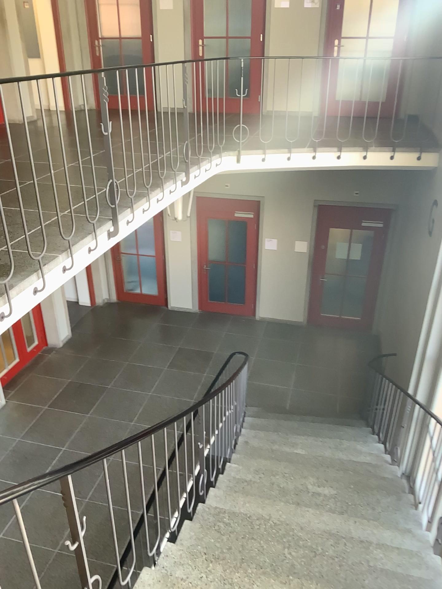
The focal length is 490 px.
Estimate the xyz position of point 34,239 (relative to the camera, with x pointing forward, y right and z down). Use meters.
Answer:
(2.64, -1.01, -0.29)

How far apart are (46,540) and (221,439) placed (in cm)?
296

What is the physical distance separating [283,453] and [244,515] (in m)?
1.55

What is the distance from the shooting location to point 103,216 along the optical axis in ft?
10.8

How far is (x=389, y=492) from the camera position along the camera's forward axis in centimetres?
423

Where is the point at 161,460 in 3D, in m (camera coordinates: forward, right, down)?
(2.67, -0.33, 0.91)

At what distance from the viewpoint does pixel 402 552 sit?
10.4 feet

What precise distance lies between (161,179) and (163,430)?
2.14 metres

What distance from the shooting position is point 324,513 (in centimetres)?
361

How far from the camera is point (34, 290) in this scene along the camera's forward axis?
2557 mm

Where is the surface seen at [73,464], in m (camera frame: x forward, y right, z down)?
(1.79, -0.54, 0.63)

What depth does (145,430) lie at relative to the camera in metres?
2.45

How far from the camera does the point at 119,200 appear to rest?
346cm

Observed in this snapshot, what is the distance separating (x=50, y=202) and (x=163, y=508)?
6.00 ft

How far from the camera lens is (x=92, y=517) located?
2.01 meters

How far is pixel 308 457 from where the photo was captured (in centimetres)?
489
